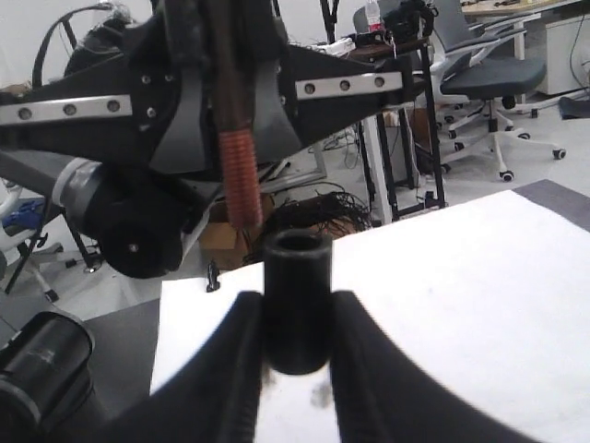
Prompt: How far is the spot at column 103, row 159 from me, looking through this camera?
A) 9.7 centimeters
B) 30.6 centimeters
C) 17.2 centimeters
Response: C

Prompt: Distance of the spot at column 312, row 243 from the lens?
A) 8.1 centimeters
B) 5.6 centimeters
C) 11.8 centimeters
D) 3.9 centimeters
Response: C

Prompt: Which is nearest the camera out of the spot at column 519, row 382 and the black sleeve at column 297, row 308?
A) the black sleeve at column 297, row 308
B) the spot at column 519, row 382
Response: A

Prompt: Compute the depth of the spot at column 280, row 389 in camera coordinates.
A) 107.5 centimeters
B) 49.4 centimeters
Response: B

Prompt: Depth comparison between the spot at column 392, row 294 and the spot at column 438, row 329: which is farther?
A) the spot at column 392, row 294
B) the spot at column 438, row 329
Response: A

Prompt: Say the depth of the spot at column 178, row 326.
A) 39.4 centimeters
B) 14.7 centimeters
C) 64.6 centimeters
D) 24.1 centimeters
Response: C

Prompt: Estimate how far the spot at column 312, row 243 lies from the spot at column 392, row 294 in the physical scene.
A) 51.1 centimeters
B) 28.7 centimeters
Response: A

